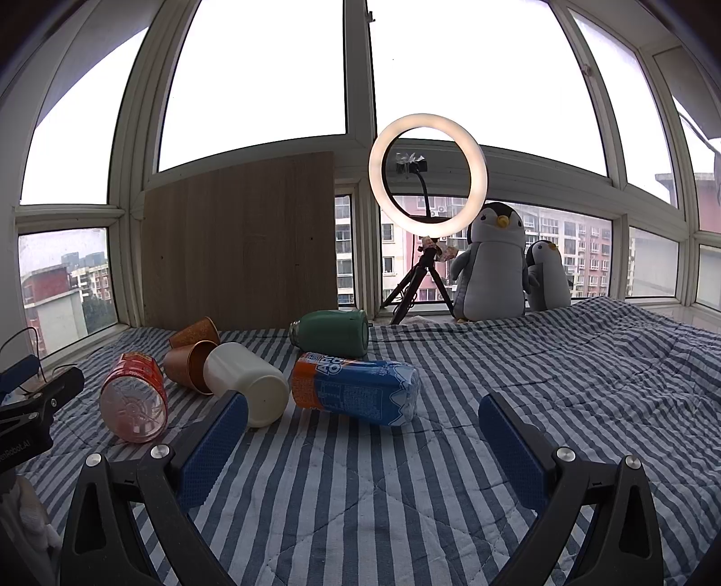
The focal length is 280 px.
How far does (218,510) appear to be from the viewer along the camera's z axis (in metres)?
0.15

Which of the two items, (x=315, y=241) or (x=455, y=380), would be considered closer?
(x=455, y=380)

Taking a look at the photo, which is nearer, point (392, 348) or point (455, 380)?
point (455, 380)

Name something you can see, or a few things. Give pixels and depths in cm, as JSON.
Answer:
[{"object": "white cup", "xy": [246, 380], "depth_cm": 24.9}, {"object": "tripod", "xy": [427, 258], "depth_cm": 57.4}, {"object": "blue-orange packet", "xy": [355, 392], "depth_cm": 25.6}, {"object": "jar", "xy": [133, 397], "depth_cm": 20.2}]

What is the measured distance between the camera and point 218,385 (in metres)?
0.27

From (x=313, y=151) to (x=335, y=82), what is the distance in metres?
0.23

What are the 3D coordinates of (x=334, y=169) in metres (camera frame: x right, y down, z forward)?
(-0.062, -0.316, 0.556)

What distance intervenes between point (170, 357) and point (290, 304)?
0.30 metres

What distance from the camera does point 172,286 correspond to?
1.932 feet

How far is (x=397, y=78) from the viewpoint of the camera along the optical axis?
557mm

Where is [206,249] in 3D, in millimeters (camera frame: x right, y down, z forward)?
(-369, -150, 576)

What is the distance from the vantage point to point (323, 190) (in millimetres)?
561

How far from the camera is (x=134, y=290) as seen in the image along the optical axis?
25.46 inches

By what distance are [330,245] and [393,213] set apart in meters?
0.15

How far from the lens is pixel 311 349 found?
0.44 m

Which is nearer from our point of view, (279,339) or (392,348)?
(392,348)

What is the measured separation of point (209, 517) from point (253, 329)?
0.49 metres

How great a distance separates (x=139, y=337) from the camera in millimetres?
519
